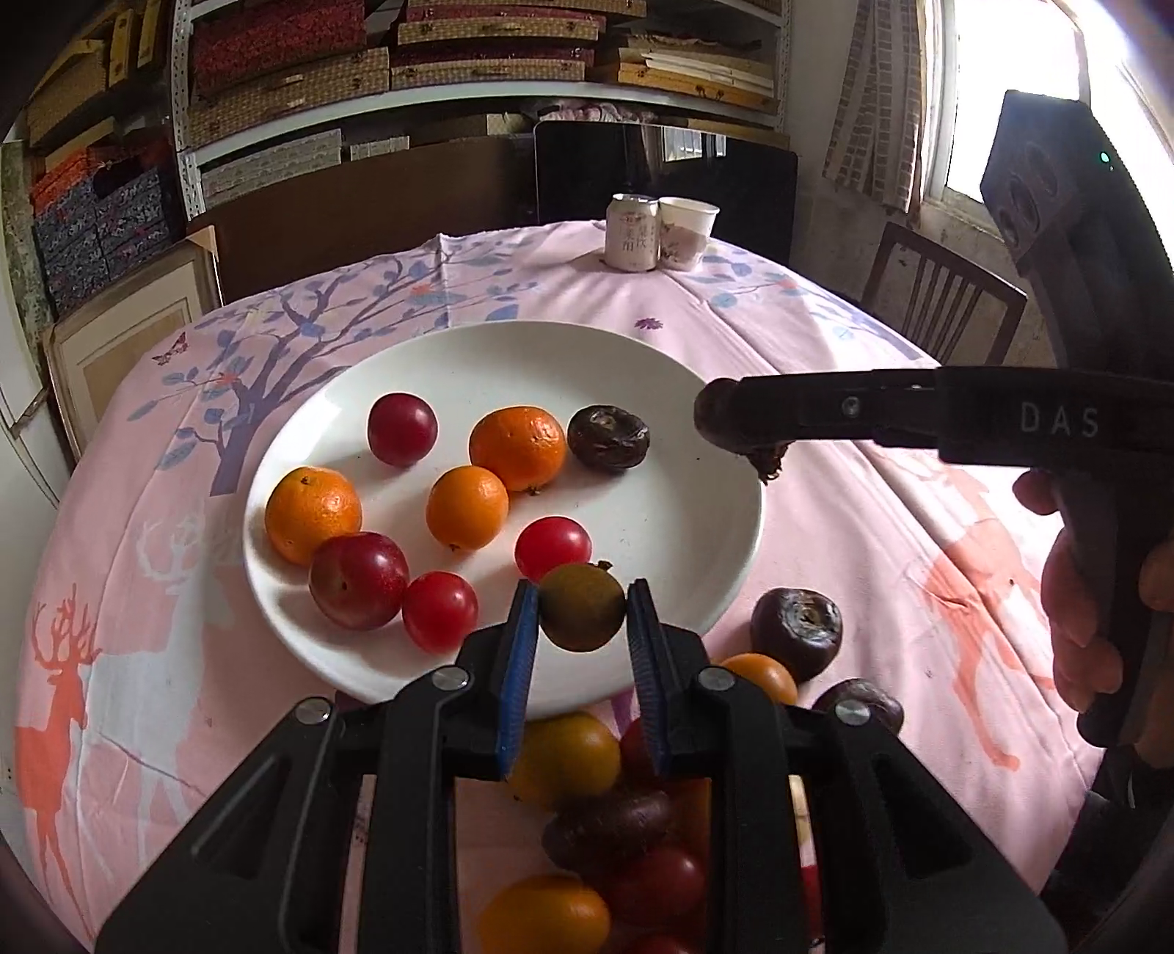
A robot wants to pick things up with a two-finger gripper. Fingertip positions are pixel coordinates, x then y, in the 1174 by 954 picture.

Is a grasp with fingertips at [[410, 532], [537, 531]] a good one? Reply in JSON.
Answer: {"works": true}

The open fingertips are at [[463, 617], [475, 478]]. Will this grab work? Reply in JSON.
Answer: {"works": false, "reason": "blocked"}

